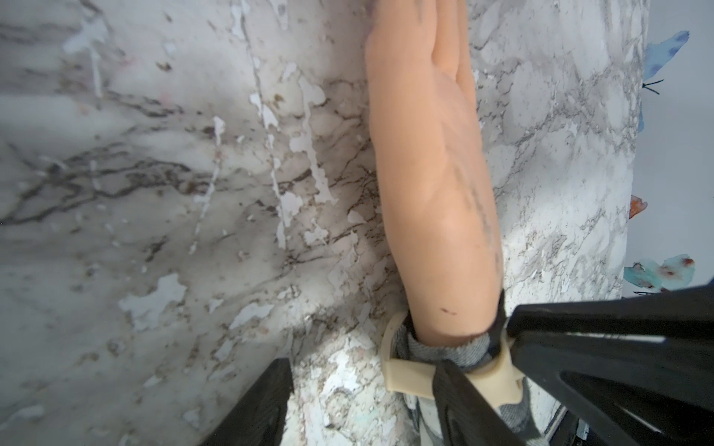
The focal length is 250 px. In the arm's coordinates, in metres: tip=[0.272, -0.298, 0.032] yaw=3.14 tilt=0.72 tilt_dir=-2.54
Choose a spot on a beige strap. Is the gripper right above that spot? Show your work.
Beige strap: at (410, 374)
Going straight down, the gripper lands at: (333, 345)
Offset right in the image ~ 0.021 m
Offset up in the image ~ -0.007 m
Image right, in the arm's axes = (cos(yaw), sin(yaw)) = (cos(3.14), sin(3.14)) = (-1.000, 0.002)
Image up, in the arm's axes = (-sin(yaw), cos(yaw)) = (-0.002, -1.000)
Move = offset right * image right + offset up * image up = 0.021 * (-1.000, 0.002) + (-0.007) * (-0.002, -1.000) = (-0.021, 0.007) m
Target = tip + move = (0.272, -0.298) + (-0.021, 0.007) = (0.251, -0.291) m
Length of the move = sqrt((-0.021)**2 + 0.007**2) = 0.022 m
Lined up (within 0.02 m)? 0.022 >= 0.02, so no
